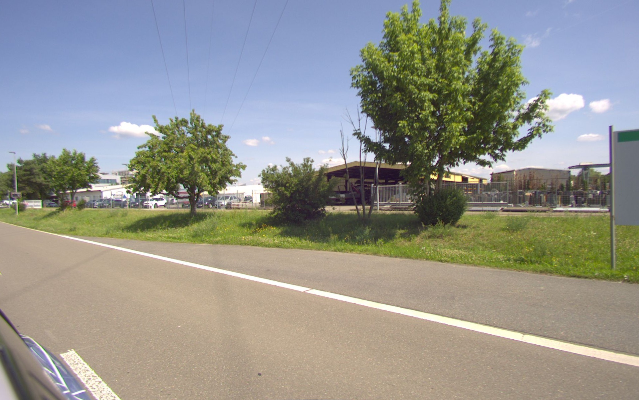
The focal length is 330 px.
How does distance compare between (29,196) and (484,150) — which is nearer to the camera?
(484,150)

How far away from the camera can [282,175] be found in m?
14.2

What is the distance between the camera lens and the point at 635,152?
20.8 ft

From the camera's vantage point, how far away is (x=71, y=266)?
8.31m

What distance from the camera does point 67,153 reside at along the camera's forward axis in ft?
115

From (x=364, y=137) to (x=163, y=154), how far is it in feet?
37.3

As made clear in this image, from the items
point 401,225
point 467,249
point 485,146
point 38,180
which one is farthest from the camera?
point 38,180

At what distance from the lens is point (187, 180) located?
16505 millimetres

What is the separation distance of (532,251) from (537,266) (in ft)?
3.64

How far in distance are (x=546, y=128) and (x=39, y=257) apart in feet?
50.6

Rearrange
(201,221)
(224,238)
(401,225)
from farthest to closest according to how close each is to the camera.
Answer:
(201,221), (224,238), (401,225)

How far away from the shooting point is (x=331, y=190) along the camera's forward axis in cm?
1441

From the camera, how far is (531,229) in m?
10.3

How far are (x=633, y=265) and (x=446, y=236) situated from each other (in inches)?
168

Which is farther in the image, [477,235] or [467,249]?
[477,235]

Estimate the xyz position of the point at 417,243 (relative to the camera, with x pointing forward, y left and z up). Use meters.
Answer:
(10.38, -3.23, -1.35)

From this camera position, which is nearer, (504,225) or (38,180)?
(504,225)

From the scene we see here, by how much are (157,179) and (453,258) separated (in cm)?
1414

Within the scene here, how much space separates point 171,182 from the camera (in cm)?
1848

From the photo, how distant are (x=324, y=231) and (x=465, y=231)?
16.3 ft

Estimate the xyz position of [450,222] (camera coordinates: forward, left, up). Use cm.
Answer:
(1119, -457, -76)

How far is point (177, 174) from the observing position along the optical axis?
17878 millimetres

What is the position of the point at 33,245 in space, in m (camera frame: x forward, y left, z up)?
(13.28, 11.24, -1.81)
